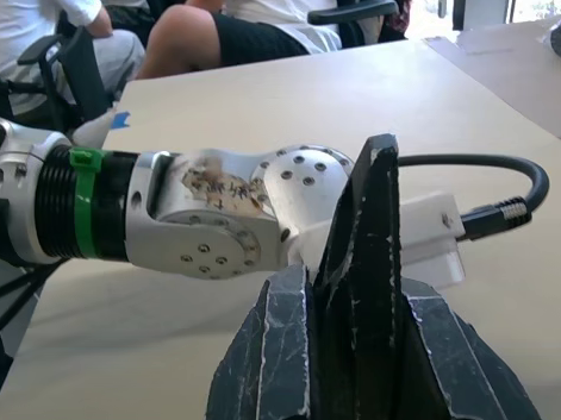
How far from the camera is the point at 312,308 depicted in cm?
7.6

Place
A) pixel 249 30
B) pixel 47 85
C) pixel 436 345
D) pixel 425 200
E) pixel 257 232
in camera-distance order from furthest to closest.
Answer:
pixel 47 85
pixel 249 30
pixel 257 232
pixel 425 200
pixel 436 345

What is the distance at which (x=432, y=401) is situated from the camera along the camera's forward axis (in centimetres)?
6.0

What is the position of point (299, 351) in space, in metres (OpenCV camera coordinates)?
(0.003, 0.020, 0.064)

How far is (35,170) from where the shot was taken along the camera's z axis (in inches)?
8.74

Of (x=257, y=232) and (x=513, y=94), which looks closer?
(x=257, y=232)

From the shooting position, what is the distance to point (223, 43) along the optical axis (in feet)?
3.51

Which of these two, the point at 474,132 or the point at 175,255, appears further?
the point at 474,132

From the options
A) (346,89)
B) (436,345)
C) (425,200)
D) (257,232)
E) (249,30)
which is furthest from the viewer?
(249,30)

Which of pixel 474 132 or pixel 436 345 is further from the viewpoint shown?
pixel 474 132

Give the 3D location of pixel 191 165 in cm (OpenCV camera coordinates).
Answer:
(-4.3, -2.1, 23.3)

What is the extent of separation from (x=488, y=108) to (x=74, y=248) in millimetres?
385

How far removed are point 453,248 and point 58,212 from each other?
0.18 metres

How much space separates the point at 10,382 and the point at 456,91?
460mm

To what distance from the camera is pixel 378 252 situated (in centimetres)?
7.2

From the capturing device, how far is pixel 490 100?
0.46 m

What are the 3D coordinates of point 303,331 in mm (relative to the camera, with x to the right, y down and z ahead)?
(3, 18, 68)

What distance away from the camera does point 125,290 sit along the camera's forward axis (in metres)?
0.30

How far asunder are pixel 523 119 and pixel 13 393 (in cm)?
43.4

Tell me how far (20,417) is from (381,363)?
22.6 cm

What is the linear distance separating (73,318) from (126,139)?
0.25 metres

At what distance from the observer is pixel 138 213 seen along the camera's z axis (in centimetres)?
22.2

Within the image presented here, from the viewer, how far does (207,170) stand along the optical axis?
23.1cm
